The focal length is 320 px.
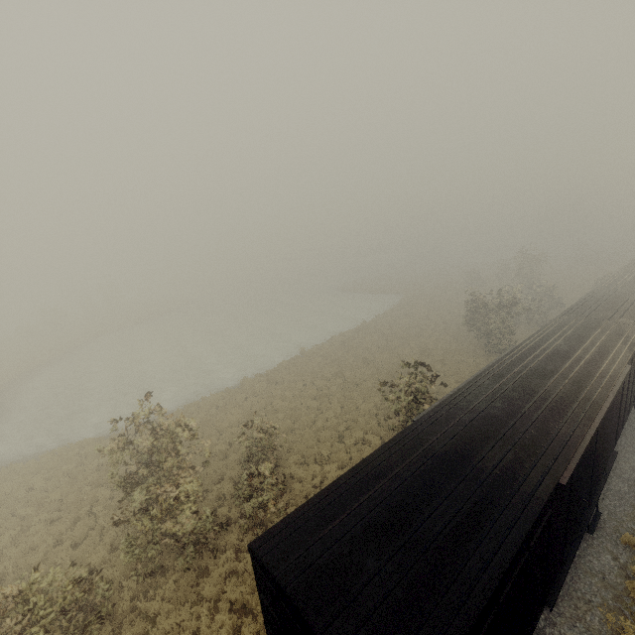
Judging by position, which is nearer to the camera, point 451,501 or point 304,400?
point 451,501

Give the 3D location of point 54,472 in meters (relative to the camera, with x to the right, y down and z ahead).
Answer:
(-14.27, 8.41, 17.20)

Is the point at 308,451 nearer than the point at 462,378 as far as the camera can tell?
Yes

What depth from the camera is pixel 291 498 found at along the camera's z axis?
1391 cm

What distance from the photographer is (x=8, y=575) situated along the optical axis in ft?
39.0

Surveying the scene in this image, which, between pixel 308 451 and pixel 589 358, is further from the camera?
pixel 308 451

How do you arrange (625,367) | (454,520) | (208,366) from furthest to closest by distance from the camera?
(208,366) > (625,367) > (454,520)

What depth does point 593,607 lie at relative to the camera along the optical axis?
28.2 feet

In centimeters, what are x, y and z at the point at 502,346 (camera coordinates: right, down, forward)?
(1398, 221, 2398)

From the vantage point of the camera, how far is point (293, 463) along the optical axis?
15336 millimetres

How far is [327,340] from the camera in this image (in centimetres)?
3344

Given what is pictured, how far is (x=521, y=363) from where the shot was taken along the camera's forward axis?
38.5 feet

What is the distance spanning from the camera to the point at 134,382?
29844mm

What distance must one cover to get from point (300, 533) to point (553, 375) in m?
9.54

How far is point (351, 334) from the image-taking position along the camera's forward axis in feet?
113

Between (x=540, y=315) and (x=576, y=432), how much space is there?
26148 millimetres

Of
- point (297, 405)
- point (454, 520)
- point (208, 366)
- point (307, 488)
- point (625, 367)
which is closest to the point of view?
point (454, 520)

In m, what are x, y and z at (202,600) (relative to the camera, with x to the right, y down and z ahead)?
(-3.74, 9.24, 10.36)

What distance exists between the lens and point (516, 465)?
278 inches
